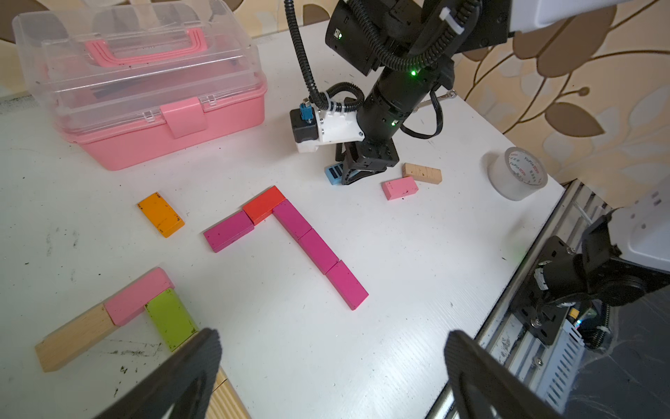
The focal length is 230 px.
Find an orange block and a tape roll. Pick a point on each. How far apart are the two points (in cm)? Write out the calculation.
Orange block: pixel (154, 207), depth ~ 31.4 cm
Tape roll: pixel (517, 175), depth ~ 48.3 cm
Offset in the image plane ~ 62.5 cm
Depth offset = 48.3 - 31.4 = 16.9 cm
Total distance = sqrt(offset in the image plane**2 + depth offset**2) = sqrt(62.5**2 + 16.9**2) = 64.7 cm
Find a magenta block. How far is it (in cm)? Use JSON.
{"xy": [236, 226], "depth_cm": 32.6}
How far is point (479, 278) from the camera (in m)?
0.379
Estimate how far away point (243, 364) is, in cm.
26.9
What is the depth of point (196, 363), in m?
0.079
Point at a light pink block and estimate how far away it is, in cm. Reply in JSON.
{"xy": [124, 306], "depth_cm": 26.0}
